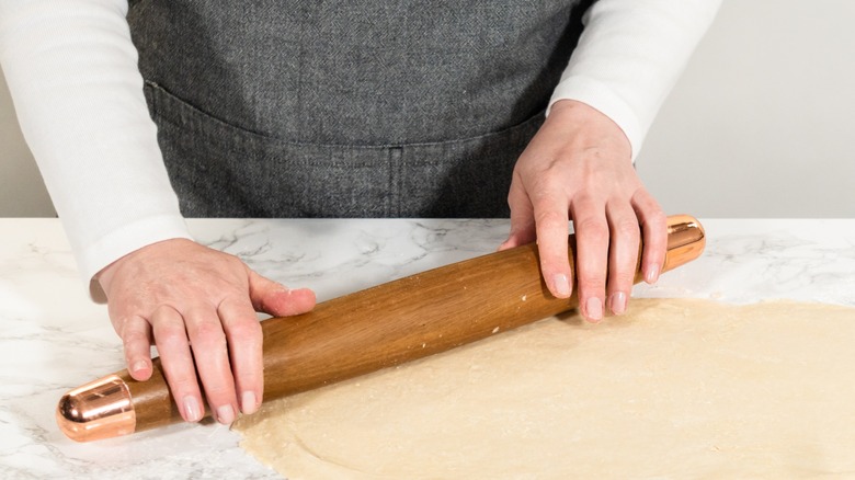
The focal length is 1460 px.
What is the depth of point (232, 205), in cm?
136.3
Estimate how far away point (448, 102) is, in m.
1.298
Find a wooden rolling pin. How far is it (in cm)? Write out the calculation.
Position in the image: (363, 334)
Edges: (60, 422), (700, 233)
Size in the image = √((700 − 60)² + (422 − 233)²) = 667 px
True size ≈ 45.8 cm
Depth = focal length × true size / size in the image = 1460 × 45.8 / 667 = 100.3 cm
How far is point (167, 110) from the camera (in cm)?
134.4
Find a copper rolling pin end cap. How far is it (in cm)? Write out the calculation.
Position in the image: (97, 410)
Edges: (56, 421), (132, 402)
Size in the image = √((132 − 56)² + (421 − 402)²) = 78 px
True size ≈ 4.9 cm
Depth = focal length × true size / size in the image = 1460 × 4.9 / 78 = 91.7 cm
